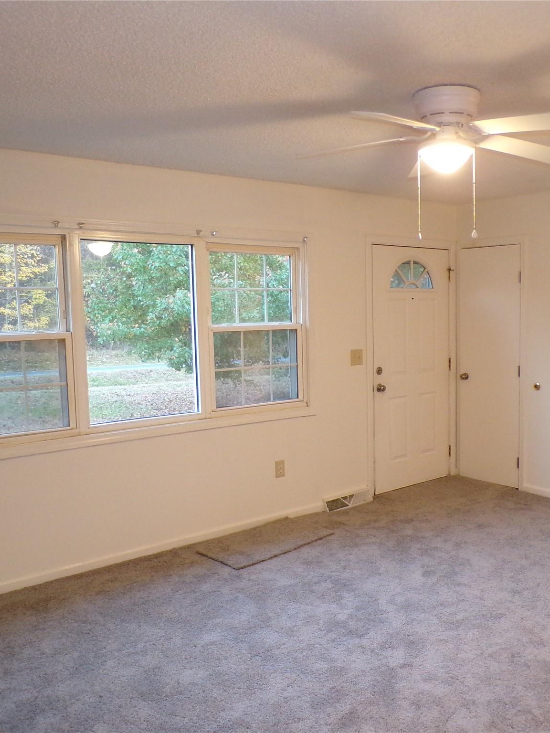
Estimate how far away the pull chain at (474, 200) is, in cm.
256.7
